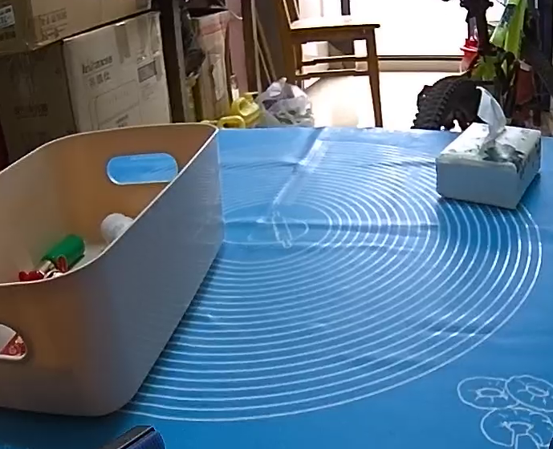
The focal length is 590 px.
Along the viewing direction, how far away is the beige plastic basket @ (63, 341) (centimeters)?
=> 33.9 cm
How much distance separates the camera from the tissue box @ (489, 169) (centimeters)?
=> 58.3 cm
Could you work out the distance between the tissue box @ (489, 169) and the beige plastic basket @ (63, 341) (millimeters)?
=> 439 mm
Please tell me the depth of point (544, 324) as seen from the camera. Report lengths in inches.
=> 16.2 in
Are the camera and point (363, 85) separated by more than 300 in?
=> no
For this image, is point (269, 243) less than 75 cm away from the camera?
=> yes
